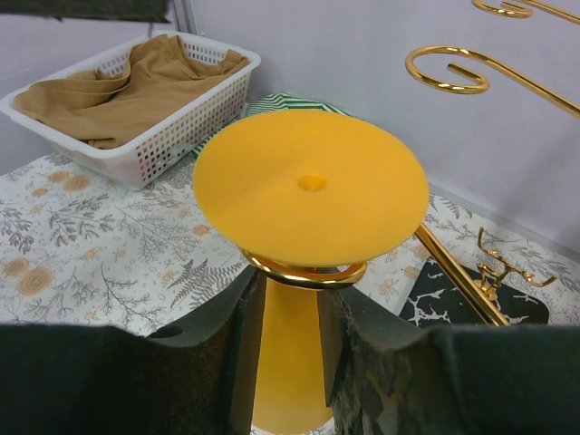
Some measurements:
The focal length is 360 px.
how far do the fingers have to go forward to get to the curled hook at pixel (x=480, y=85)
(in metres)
0.090 m
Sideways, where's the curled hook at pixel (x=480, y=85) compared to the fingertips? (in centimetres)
9.8 cm to the right
